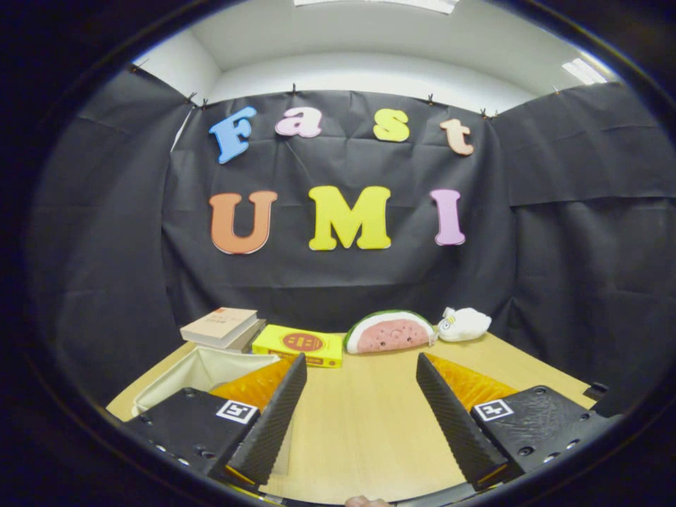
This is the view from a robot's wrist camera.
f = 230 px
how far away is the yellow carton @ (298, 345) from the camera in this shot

62 centimetres.

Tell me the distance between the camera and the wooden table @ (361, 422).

32 centimetres.

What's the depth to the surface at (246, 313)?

75 centimetres.

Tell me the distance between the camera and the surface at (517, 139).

82 centimetres.

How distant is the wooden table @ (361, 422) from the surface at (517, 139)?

158 centimetres.

